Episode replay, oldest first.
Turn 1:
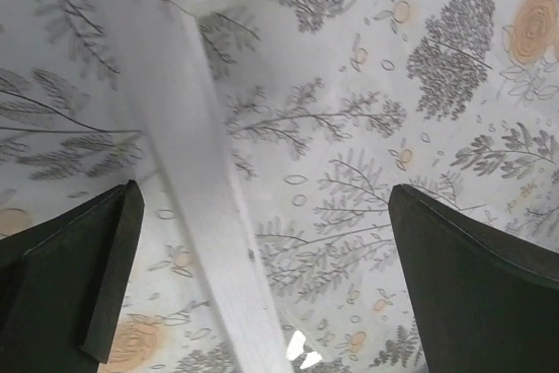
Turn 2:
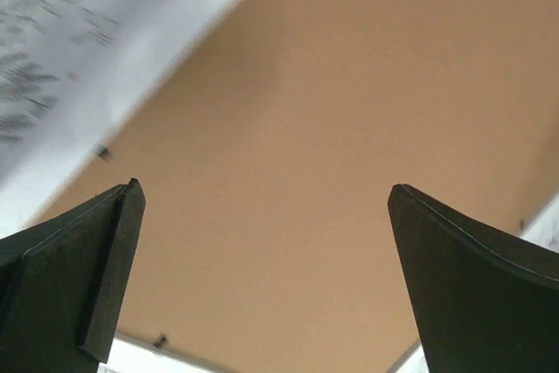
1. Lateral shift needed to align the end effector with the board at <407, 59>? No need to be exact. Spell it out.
Eight centimetres right
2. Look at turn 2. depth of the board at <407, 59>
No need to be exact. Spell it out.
Twenty-four centimetres
